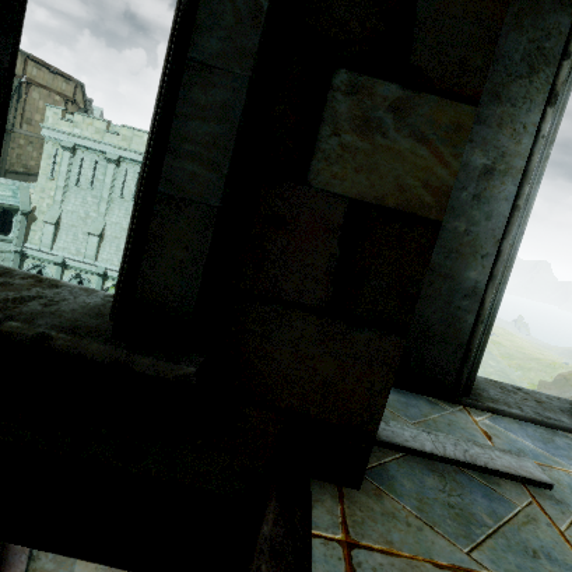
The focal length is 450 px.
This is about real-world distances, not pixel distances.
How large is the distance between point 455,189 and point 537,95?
0.74 metres

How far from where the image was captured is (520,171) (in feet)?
8.81

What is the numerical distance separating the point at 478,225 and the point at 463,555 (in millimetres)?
1889

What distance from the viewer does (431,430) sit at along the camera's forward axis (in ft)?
8.12

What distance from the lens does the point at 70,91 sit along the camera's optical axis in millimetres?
43122

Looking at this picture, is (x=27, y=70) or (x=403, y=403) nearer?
(x=403, y=403)

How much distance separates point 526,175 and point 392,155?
161 cm

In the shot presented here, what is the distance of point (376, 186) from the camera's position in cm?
156

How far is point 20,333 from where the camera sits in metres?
1.51

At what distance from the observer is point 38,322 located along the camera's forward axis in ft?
5.30

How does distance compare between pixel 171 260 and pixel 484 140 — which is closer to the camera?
pixel 171 260

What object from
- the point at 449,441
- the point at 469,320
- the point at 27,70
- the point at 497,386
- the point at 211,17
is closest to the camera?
the point at 211,17

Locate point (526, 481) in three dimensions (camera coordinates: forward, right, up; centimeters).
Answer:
(214, 116, -94)

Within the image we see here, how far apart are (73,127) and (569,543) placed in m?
38.5

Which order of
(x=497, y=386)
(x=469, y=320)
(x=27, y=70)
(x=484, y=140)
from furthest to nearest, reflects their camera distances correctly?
1. (x=27, y=70)
2. (x=497, y=386)
3. (x=469, y=320)
4. (x=484, y=140)

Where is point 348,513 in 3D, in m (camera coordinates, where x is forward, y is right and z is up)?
(1.62, 0.23, -0.81)

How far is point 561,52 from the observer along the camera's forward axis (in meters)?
2.55

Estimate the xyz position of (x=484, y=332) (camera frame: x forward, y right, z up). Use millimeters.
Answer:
(2961, 1342, -305)

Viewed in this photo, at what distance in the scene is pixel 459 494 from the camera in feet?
6.27

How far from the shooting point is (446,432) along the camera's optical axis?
2490 mm

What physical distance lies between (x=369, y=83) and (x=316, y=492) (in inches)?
58.5

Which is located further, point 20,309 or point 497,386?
point 497,386

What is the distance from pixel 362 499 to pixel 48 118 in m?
39.1
